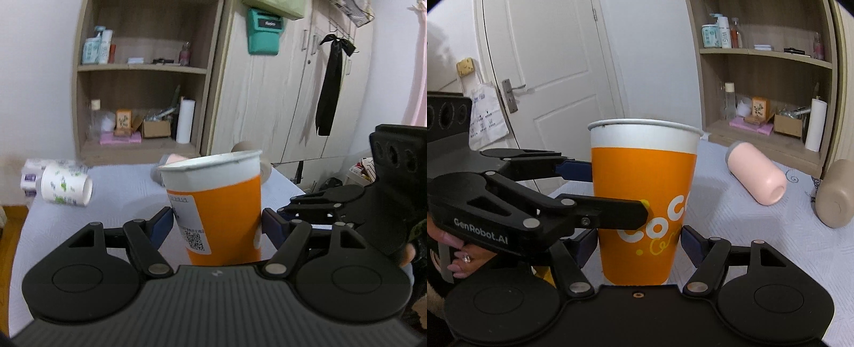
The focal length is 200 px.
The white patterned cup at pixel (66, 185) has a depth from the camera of twenty-five centimetres.
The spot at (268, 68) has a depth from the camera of sixty-seven centimetres.
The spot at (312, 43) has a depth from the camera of sixty-nine centimetres.
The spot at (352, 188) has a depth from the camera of seventeen centimetres.
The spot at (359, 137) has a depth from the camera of one hundred seventeen centimetres.
